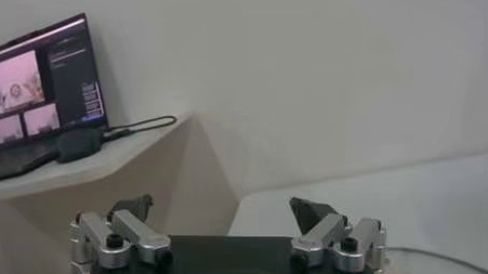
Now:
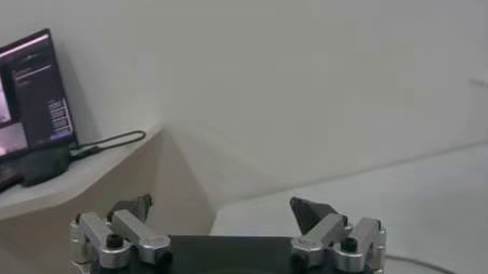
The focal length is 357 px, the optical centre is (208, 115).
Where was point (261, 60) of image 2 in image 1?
[293, 50]
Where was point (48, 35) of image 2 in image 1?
[83, 19]
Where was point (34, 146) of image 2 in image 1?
[66, 127]
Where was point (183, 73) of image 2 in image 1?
[214, 61]
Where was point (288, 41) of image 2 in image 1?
[322, 32]
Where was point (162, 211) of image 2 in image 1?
[188, 196]
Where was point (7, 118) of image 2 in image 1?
[41, 99]
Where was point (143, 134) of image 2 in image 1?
[174, 119]
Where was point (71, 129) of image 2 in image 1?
[103, 112]
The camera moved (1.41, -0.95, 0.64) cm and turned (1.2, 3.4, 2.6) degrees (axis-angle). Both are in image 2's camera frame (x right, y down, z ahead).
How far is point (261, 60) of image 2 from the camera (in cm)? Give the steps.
In image 1: (293, 50)
Lens distortion: small
Without the rotation = (293, 50) rotated by (-1.2, -3.4, -2.6) degrees = (268, 55)
Shift in x = 268 - 261 = 7 px, too small to triangulate
Depth ≈ 67.0 cm
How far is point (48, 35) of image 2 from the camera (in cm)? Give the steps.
In image 1: (83, 19)
Lens distortion: small
Without the rotation = (83, 19) rotated by (-1.2, -3.4, -2.6) degrees = (55, 31)
Shift in x = 55 - 48 = 7 px, too small to triangulate
Depth ≈ 73.4 cm
